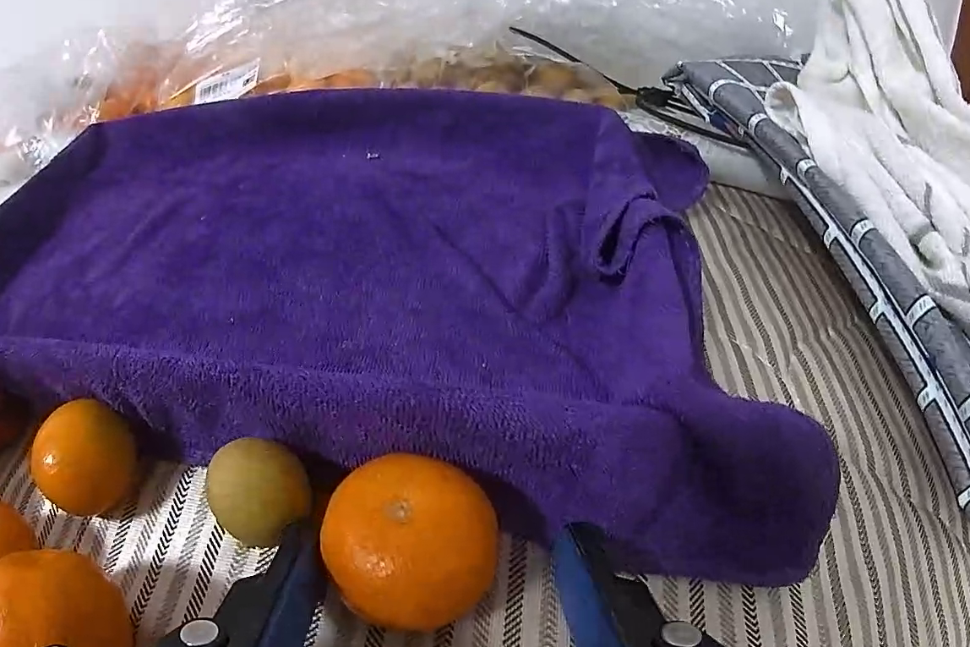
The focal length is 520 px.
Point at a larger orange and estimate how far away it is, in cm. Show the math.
Position in the image: (411, 532)
Endpoints: (320, 532), (496, 552)
Size in pixels = √((496 - 320)² + (552 - 532)²) = 177 px
True size ≈ 3.7 cm
Distance = focal length · true size / size in pixels = 520 · 3.7 / 177 = 10.9 cm
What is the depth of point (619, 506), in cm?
11.0
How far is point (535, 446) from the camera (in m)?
0.11
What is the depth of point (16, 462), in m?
0.14
